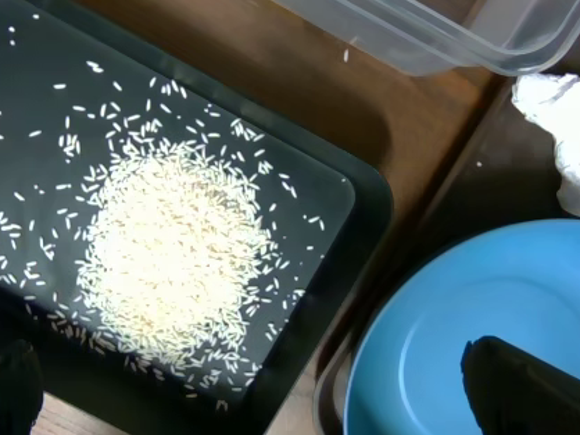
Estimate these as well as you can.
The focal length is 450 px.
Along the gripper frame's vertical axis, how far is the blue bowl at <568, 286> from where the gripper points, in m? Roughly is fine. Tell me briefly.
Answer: It's 0.08 metres down in the gripper's frame.
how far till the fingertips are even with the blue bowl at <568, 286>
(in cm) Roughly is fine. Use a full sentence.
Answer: Projected onto the approach axis, the distance from the fingertips to the blue bowl at <568, 286> comes to 14 centimetres.
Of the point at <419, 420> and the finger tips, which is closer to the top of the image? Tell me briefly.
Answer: The finger tips are closer to the top edge than the point at <419, 420>.
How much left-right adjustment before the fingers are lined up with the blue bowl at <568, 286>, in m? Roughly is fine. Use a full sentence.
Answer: Compared with the fingertips, the blue bowl at <568, 286> sits off to the side by 0.18 metres to the right.
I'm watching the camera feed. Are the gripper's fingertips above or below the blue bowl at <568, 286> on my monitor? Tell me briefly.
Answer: The gripper's fingertips appear below the blue bowl at <568, 286> in the picture.
